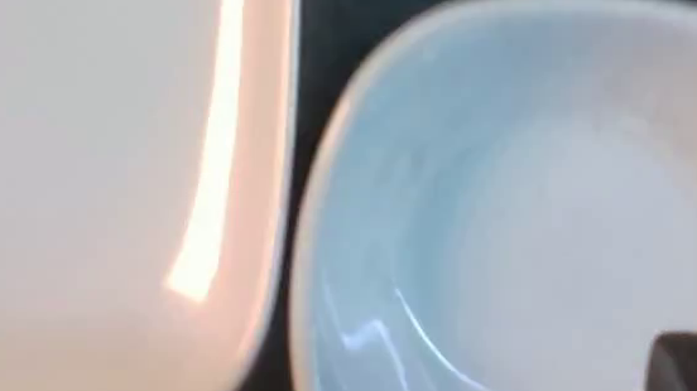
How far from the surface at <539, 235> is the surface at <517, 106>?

0.03 meters

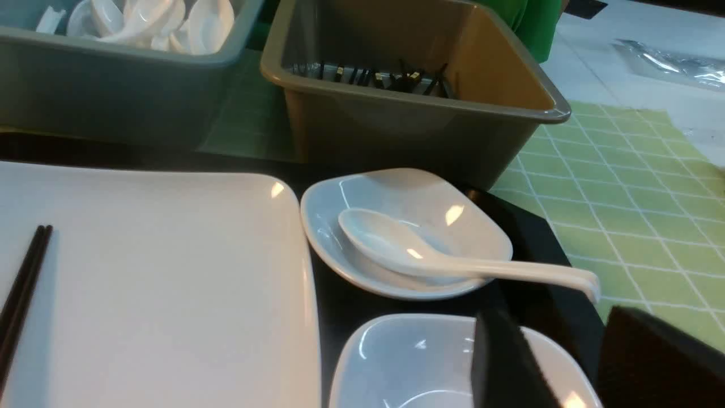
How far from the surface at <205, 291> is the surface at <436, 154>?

0.18 meters

